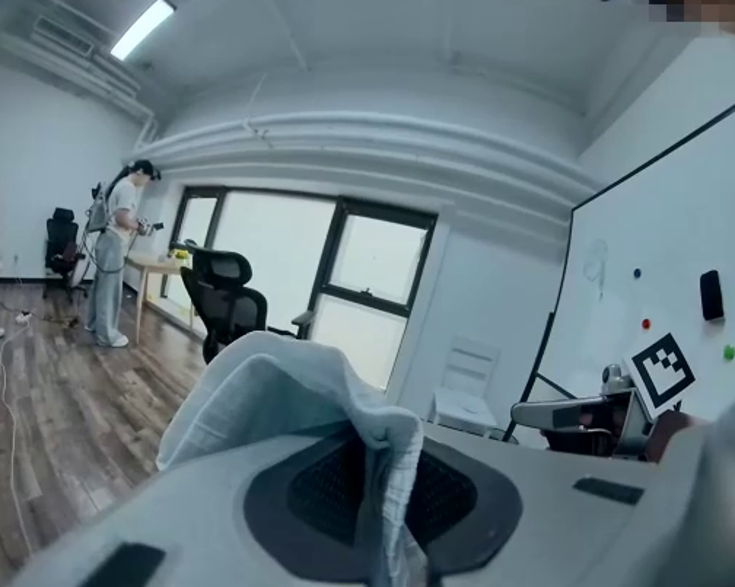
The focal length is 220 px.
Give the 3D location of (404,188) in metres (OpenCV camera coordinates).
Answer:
(0.288, -0.827, 1.645)

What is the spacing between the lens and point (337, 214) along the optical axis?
2.023 m

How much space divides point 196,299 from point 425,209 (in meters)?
1.754

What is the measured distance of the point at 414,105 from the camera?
1.090 metres

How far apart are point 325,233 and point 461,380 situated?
176.8 cm

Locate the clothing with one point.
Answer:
[282, 389]

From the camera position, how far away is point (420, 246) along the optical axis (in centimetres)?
191.1

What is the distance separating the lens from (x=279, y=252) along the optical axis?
2236mm

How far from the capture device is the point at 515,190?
4.637 ft

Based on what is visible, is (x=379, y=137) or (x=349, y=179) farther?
(x=349, y=179)

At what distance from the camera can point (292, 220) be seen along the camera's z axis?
2.217 m

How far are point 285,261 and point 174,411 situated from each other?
1646 mm

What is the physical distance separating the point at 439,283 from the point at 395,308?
1.617 ft

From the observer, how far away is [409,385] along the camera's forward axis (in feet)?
5.186

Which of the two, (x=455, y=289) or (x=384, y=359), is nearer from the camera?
(x=455, y=289)

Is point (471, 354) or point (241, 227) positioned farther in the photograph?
point (241, 227)

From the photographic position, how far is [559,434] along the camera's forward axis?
154 millimetres

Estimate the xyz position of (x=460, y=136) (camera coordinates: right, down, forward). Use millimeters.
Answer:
(534, -930, 1098)
